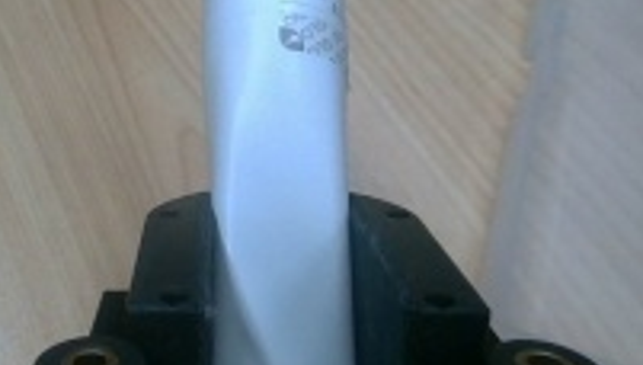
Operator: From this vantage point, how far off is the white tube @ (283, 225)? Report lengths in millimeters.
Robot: 97 mm
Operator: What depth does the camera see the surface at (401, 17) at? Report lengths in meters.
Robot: 0.214 m
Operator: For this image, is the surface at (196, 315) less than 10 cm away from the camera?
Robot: yes
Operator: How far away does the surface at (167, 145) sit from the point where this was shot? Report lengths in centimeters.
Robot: 17.6 cm
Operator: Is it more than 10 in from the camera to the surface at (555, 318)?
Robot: no
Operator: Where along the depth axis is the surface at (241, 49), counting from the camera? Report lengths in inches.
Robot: 4.5 in
